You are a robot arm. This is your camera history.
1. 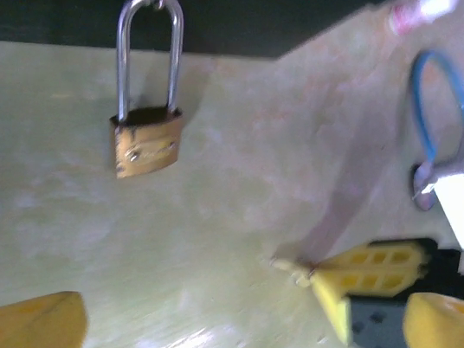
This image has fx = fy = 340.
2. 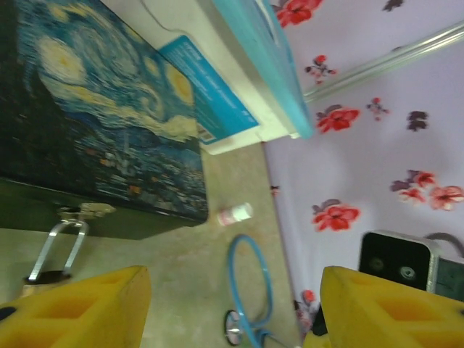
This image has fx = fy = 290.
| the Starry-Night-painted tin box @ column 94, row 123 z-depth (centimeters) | 19 |
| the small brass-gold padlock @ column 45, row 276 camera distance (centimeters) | 19 |
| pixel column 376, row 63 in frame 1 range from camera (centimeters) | 30 |
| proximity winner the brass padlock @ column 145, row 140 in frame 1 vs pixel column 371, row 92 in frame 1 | brass padlock @ column 145, row 140 in frame 1 |
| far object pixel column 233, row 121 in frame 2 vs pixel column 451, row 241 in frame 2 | pixel column 451, row 241 in frame 2 |
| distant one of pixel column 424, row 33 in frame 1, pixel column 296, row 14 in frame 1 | pixel column 424, row 33 in frame 1 |
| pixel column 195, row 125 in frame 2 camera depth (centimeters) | 32 |
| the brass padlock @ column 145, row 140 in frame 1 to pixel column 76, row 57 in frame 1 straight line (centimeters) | 5 |
